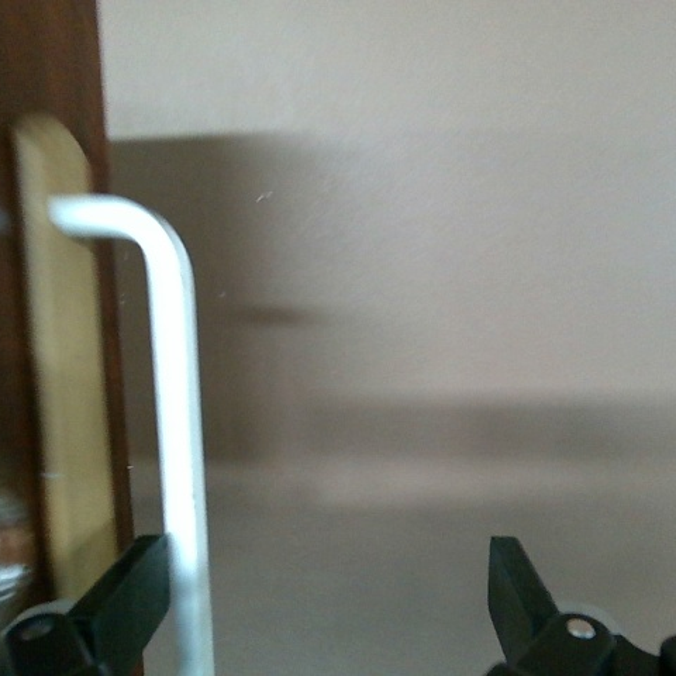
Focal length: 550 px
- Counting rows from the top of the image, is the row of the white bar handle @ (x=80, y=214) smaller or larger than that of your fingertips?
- smaller
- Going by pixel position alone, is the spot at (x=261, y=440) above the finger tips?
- yes
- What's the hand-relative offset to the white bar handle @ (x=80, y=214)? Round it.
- 7 centimetres left, then 10 centimetres up, then 1 centimetre back
